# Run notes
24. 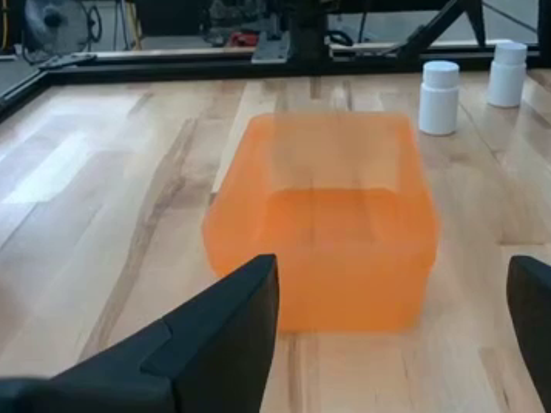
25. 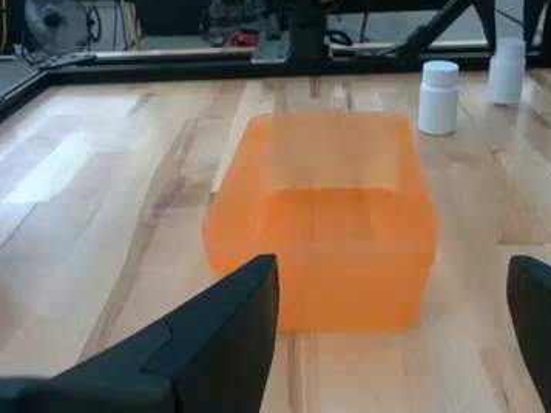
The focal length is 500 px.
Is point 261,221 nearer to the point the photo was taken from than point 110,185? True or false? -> True.
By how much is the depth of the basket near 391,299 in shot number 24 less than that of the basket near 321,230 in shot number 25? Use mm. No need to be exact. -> 109
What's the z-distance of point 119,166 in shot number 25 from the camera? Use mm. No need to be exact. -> 515
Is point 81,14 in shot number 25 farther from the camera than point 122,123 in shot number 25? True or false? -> True.
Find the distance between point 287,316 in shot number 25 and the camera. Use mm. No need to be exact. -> 293
